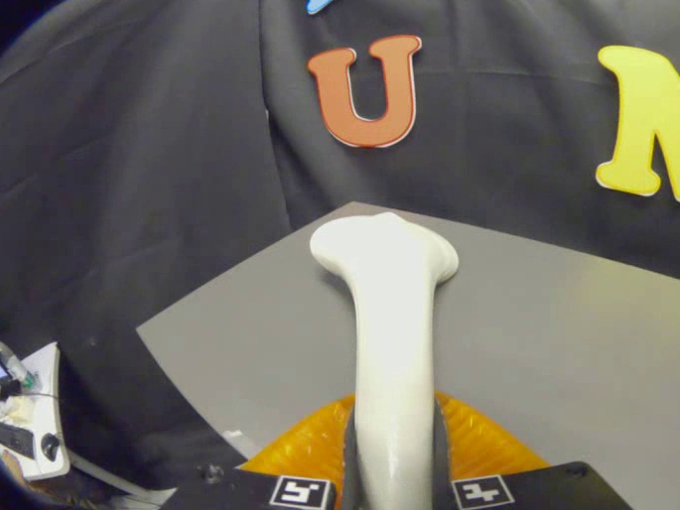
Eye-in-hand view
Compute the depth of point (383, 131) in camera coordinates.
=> 24.4 inches
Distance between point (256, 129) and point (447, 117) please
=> 19.8 inches
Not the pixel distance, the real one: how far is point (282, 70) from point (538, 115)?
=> 23.2 inches
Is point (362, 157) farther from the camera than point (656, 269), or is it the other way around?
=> point (362, 157)
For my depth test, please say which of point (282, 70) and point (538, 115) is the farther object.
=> point (282, 70)
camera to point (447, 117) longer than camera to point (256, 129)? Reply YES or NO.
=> NO
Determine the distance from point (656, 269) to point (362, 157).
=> 27.1 inches
